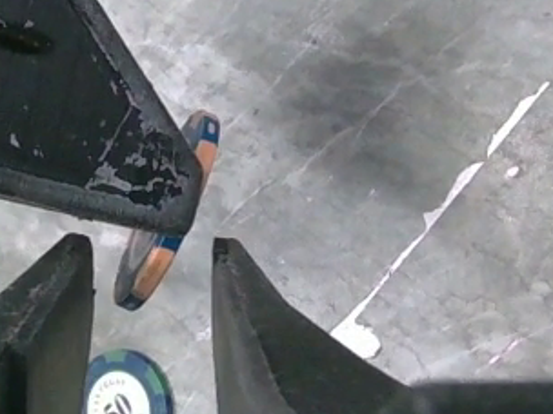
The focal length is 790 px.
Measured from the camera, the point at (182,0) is 27.6 cm away.
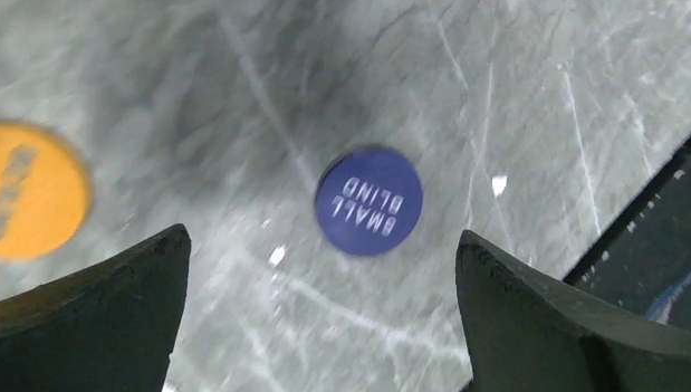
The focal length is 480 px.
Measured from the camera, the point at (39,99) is 15.5 cm away.
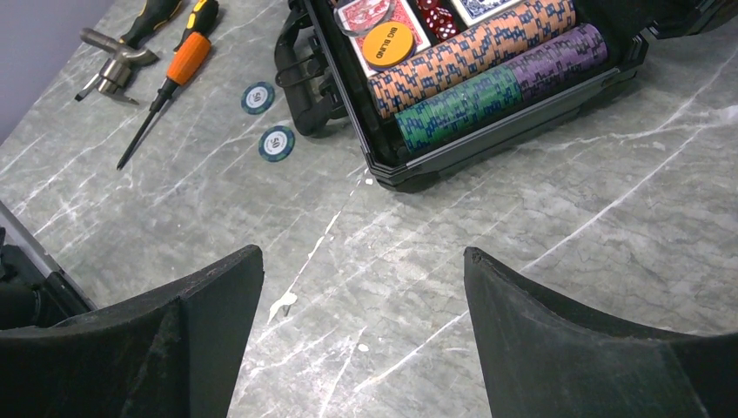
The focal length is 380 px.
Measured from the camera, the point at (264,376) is 31.7 cm away.
